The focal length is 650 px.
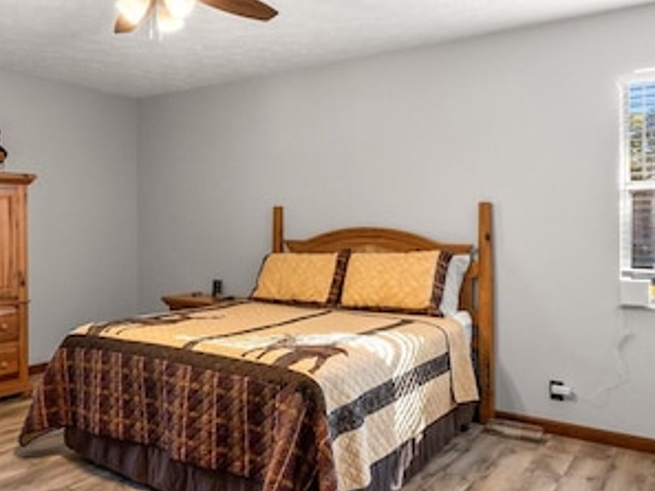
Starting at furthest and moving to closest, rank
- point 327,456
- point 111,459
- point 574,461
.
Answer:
point 574,461 > point 111,459 > point 327,456

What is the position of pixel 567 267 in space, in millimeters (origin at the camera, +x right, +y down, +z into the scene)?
(1366, 122, 4249)

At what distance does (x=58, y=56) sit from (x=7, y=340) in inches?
80.9

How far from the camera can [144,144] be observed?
5.88 m

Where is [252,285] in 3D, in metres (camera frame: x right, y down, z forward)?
(-0.64, 0.33, 5.36)

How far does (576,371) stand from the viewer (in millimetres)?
4227

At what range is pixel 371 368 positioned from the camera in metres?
3.04

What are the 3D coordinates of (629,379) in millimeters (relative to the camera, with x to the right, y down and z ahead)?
(1627, 745, 4112)

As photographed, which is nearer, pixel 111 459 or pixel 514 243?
pixel 111 459

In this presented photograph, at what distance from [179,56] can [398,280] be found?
2157 millimetres

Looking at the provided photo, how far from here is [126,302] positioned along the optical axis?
232 inches

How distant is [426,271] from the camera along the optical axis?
14.1ft

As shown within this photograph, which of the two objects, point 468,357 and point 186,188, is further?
point 186,188

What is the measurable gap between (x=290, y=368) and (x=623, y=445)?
7.64 ft

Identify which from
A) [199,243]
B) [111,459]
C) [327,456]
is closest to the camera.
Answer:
[327,456]

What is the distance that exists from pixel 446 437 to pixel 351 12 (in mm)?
2465

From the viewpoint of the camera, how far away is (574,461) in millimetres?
3857

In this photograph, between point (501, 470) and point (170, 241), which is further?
point (170, 241)

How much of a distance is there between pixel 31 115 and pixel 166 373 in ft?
9.70

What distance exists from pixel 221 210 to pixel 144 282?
3.76ft

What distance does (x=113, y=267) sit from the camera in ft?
18.7

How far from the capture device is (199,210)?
18.3 feet

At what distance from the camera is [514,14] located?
402cm
